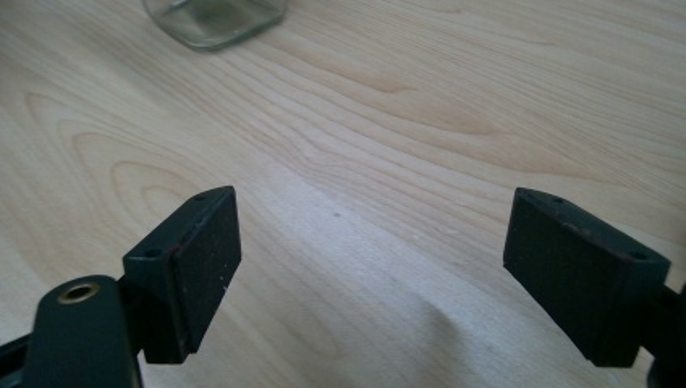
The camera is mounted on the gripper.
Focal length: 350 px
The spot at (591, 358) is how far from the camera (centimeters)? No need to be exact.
7
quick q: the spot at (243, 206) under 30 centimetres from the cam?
yes
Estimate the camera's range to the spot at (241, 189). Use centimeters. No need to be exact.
15
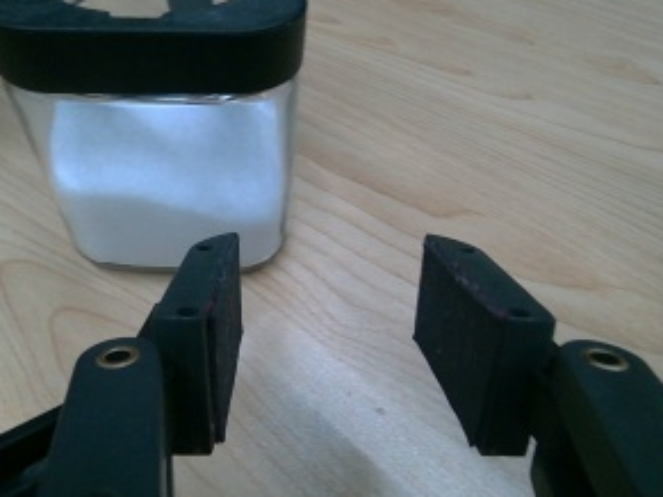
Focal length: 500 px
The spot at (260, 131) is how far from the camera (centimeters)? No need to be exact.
13
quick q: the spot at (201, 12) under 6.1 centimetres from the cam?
no
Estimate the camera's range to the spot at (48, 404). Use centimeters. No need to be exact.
12
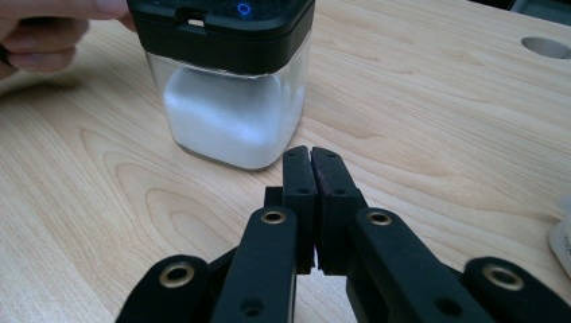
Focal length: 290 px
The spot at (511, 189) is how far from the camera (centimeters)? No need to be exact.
17
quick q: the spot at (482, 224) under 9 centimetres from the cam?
no
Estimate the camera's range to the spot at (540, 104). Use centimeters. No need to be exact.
23
